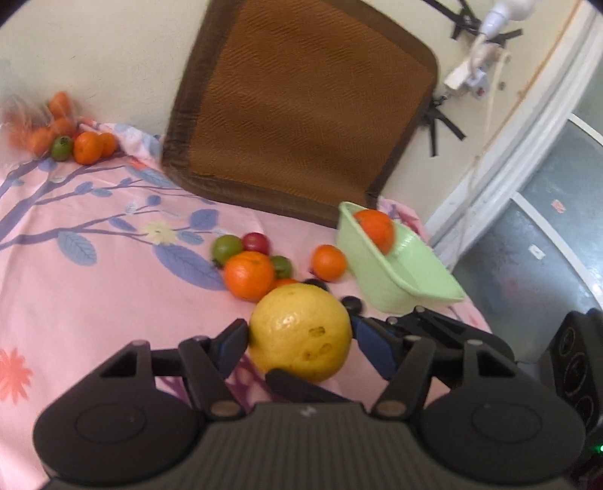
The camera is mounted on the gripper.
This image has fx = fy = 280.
Prompt: quick q: the grey floor near (528, 264) under 8.6 inches from the cam? Answer yes or no.
Response: no

Prompt: quick q: the pink flowered cloth near (94, 287) under 3 inches from the cam? Answer yes or no.
Response: no

Prompt: quick q: the brown woven cushion near (302, 113) under 6.1 inches from the cam? Answer yes or no.
Response: no

Prompt: quick q: the large yellow pomelo near (300, 332) under 10 inches from the cam? Answer yes or no.
Response: yes

Prompt: quick q: the point at (112, 128) under 8 inches from the cam? Answer yes or no.
Response: no

